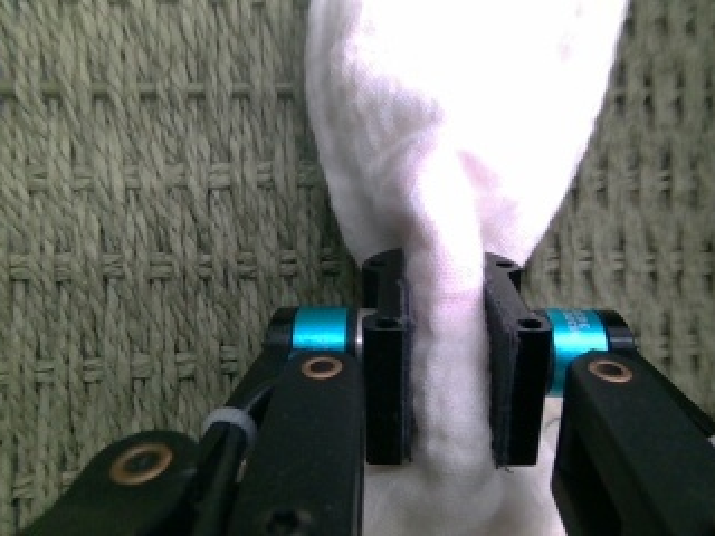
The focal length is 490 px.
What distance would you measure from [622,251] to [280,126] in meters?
0.10

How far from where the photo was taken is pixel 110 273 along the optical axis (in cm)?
11.9

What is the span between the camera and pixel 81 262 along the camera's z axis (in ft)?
0.39

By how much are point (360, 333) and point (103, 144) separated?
0.267 feet

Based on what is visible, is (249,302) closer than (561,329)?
No

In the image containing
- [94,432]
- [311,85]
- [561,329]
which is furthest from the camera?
[94,432]

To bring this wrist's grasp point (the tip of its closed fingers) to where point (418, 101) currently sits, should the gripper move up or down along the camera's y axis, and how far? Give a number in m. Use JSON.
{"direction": "up", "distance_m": 0.038}

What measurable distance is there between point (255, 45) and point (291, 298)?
0.06 metres

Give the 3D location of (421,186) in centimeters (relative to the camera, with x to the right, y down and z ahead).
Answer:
(1.1, -1.4, 8.6)

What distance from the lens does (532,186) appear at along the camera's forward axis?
9.6 cm

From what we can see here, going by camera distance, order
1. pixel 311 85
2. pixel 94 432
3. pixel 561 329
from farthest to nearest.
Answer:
pixel 94 432
pixel 311 85
pixel 561 329

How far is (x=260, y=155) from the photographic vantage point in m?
0.12

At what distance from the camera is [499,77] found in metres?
0.09

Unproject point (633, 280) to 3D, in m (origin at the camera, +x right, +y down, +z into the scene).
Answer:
(0.079, 0.003, 0.133)

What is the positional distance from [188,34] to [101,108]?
27 mm

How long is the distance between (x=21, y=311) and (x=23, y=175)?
0.03 metres

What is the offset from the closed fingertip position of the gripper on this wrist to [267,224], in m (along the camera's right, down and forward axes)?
(-0.040, -0.018, 0.010)

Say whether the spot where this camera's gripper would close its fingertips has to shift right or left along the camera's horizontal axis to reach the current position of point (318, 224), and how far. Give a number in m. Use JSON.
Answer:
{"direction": "left", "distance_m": 0.027}

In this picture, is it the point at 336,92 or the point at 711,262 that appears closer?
the point at 336,92

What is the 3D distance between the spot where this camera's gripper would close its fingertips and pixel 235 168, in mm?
57

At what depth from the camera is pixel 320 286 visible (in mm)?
124

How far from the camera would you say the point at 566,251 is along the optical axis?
0.13 meters

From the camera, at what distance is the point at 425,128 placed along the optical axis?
8.8 centimetres

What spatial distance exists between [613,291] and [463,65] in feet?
0.26

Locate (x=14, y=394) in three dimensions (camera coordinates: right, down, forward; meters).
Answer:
(-0.079, 0.029, 0.117)

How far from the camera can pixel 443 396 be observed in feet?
0.28

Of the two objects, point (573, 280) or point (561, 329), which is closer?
point (561, 329)
